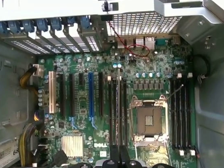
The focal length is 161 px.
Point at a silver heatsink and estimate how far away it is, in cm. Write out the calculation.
Location: (72, 146)
Edges: (61, 146), (83, 146)
Size in pixels = 83 − 61 = 22 px
Actual size ≈ 4.4 cm
Depth = focal length × actual size ÷ size in pixels = 161 × 4.4 ÷ 22 = 32.2 cm
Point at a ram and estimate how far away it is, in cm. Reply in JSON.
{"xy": [117, 108], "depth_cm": 32.8}
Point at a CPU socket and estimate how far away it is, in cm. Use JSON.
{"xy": [149, 120], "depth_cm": 32.4}
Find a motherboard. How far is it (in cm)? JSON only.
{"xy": [77, 124], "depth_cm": 33.7}
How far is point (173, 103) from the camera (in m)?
0.320
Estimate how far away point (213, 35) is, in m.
0.226
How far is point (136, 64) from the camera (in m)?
0.330
